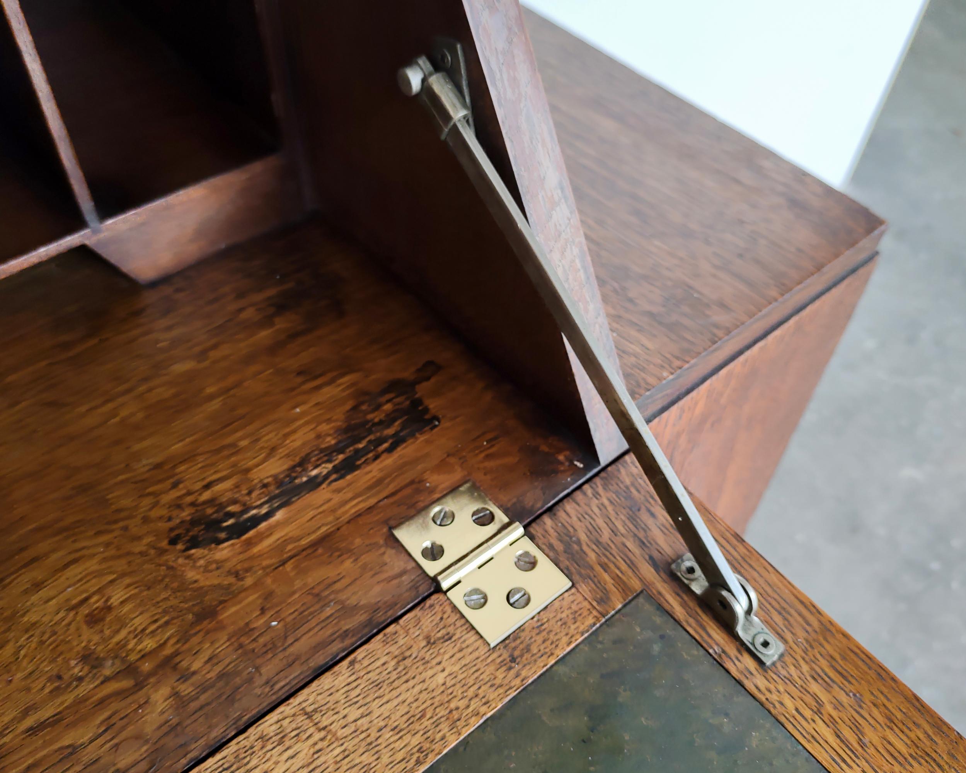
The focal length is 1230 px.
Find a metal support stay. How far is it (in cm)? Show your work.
Pixel: (581, 339)
Endpoints: (417, 59), (770, 663)
Size in the image = sqrt((770 - 417)^2 + (663 - 59)^2) = 700 px
Physical size: about 25.0 cm
Distance from the camera = focal length * physical size / size in the image = 1230 * 25.0 / 700 = 43.9 cm
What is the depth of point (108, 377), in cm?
51.5
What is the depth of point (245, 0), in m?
0.513
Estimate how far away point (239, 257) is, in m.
0.563
